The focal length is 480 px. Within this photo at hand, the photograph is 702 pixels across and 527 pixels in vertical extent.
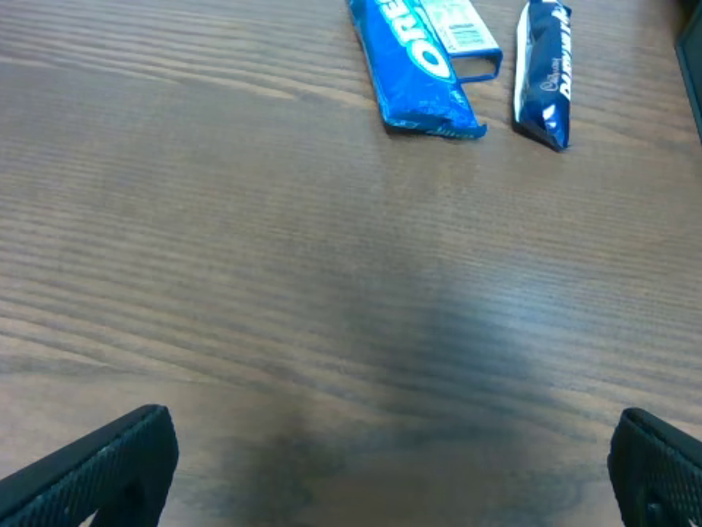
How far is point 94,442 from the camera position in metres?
0.078

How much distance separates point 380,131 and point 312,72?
0.070 meters

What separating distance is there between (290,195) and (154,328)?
0.093 m

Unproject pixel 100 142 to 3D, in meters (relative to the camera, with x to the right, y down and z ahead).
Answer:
(-0.142, -0.069, 0.280)

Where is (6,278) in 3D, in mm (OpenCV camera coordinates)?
(-159, 7, 232)

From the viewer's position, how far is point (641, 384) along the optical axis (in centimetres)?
19.3

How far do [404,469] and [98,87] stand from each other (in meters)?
0.288

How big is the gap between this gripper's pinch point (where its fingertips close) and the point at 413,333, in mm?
117

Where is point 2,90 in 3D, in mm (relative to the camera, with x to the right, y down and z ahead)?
(-213, -106, 307)

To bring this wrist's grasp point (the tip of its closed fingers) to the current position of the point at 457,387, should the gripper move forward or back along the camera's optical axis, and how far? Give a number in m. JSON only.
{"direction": "forward", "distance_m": 0.101}

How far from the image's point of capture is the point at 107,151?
0.907 feet

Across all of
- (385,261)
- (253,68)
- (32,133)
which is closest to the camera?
(385,261)

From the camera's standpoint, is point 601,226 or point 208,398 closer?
point 208,398

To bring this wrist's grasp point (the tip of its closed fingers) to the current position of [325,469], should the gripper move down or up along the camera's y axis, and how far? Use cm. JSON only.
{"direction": "down", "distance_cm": 4.4}

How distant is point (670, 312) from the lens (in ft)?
0.693

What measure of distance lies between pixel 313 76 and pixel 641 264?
22.4 centimetres

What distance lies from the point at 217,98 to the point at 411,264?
16.6cm

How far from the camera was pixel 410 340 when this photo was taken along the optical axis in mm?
209

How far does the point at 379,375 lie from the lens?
20.0 cm

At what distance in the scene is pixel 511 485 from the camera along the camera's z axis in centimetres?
17.5

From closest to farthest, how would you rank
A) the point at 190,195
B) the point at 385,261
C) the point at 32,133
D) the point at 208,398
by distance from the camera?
the point at 208,398 < the point at 385,261 < the point at 190,195 < the point at 32,133

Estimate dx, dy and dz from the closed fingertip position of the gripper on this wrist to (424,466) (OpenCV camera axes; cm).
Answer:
(2.2, 4.4, 8.5)

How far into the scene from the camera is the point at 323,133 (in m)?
0.280

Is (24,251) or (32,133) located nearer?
(24,251)

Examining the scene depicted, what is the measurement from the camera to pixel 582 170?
261mm

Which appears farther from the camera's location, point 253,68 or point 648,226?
point 253,68

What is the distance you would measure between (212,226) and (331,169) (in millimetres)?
70
